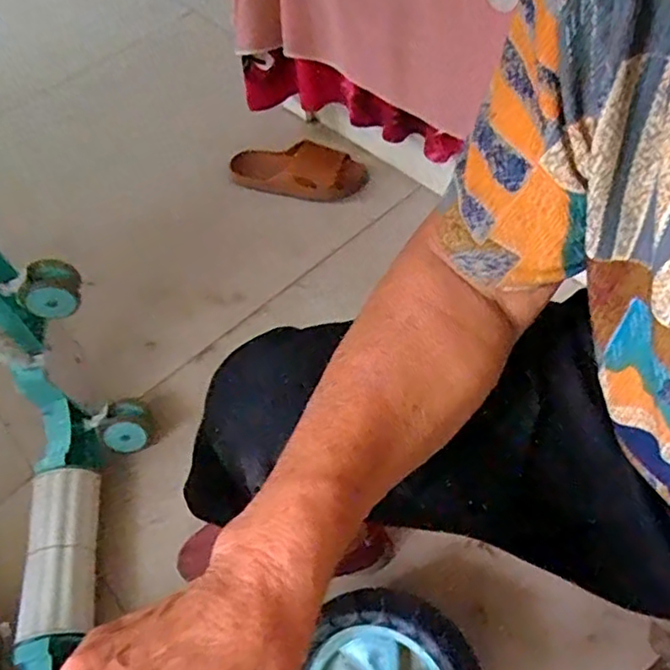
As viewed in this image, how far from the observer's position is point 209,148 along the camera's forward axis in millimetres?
1169

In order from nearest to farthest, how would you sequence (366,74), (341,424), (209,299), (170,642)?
(170,642) < (341,424) < (366,74) < (209,299)

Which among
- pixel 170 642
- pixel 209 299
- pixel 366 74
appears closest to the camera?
pixel 170 642

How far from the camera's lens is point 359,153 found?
106.7 cm

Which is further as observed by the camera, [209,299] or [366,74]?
[209,299]

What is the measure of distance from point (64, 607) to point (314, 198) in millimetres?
701

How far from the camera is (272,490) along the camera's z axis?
0.273 meters

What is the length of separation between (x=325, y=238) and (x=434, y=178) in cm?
20.9

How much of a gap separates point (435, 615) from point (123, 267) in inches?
34.03

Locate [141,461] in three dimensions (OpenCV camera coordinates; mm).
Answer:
(-248, 162, 794)

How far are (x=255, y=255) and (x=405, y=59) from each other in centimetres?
37.4

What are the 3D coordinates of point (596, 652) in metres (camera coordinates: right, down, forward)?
(0.267, 0.325, 0.636)

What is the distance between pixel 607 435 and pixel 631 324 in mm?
182

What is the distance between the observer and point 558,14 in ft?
0.724

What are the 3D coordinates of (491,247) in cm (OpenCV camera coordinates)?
(7.7, -4.3, 30.3)

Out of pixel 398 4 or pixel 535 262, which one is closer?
pixel 535 262

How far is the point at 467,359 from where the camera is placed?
1.036ft

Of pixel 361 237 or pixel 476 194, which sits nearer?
pixel 476 194

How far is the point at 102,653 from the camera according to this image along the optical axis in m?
0.229

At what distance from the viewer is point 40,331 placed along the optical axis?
768mm

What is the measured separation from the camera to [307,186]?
1055mm

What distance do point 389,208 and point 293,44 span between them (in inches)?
11.56

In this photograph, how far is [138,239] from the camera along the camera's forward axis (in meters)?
1.213
